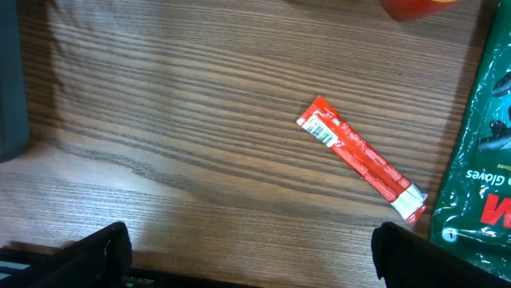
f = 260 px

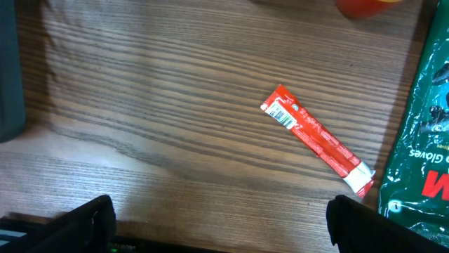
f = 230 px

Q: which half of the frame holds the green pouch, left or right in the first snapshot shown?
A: right
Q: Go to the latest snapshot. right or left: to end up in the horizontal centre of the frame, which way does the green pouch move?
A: left
